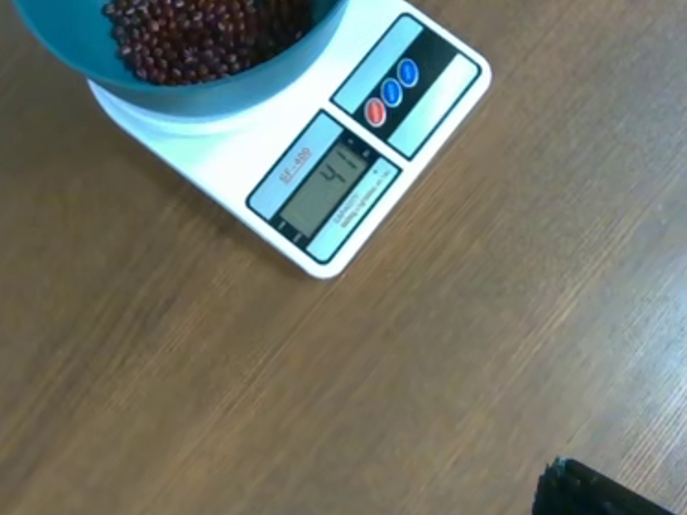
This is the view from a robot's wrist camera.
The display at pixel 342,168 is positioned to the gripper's right.
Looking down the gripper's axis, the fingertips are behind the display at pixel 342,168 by 24 centimetres.
